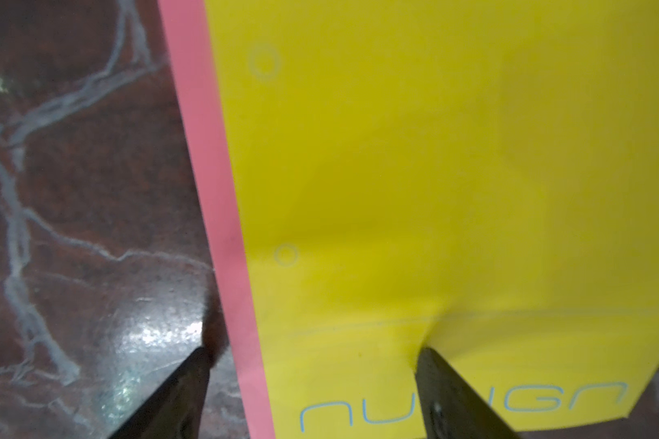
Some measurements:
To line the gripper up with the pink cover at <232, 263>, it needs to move 1 in left.
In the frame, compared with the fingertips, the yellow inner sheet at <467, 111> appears higher.
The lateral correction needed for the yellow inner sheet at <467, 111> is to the right.
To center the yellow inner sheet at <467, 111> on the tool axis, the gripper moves 2 in right and 3 in up.
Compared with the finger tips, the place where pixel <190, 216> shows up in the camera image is higher.
